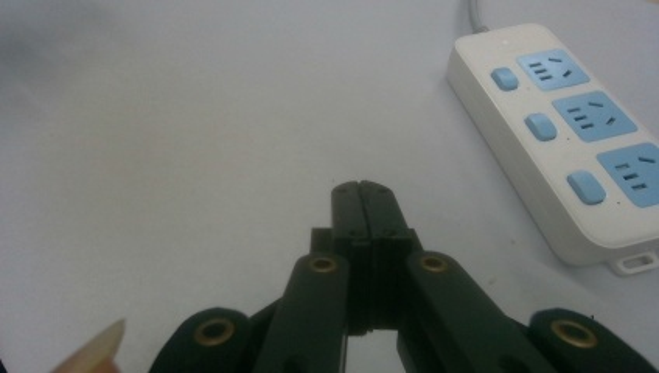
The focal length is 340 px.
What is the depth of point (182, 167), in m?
0.229
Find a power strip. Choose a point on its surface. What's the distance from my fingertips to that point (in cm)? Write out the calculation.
Where the fingertips would meet: at (355, 206), depth ≈ 11.2 cm
Power strip: at (575, 151), depth ≈ 18.2 cm
Forward = object depth − fingertip depth = 18.2 − 11.2 = 7.0 cm
Right of the fingertips ≈ 12.5 cm
Down from the fingertips ≈ -2.5 cm
Total distance = √(forward² + right² + down²) = √(7.0² + 12.5² + (-2.5)²) = 14.5 cm
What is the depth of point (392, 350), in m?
0.165
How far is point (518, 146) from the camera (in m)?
0.192
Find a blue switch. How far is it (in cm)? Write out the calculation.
Position in the image: (586, 187)
Edges: (575, 172), (599, 203)
Apparent size = √((599 − 575)² + (203 − 172)²) = 39 px
Actual size ≈ 1.8 cm
Depth = focal length × actual size / apparent size = 340 × 1.8 / 39 = 15.7 cm
